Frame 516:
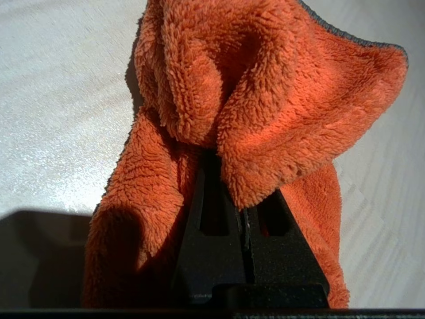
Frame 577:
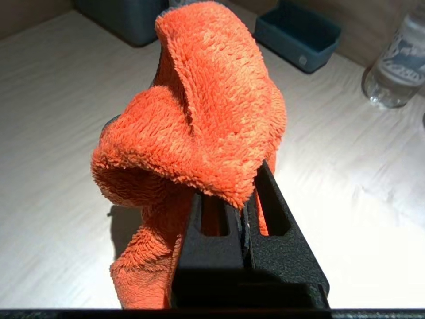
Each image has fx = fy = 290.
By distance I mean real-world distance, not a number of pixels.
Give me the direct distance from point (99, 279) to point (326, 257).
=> 18.2 cm.
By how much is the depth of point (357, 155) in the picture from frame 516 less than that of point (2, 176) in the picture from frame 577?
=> 9.8 cm.
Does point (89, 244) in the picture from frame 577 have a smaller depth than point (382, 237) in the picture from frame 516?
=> No.
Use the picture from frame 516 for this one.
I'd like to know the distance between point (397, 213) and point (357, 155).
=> 4.4 cm.
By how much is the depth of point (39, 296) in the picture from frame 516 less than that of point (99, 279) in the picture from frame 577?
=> 12.9 cm.
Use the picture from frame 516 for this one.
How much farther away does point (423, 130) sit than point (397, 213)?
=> 3.3 cm.
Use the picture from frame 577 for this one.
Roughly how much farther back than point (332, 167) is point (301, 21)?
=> 8.3 cm.
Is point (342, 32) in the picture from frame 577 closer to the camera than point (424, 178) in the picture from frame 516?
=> No.
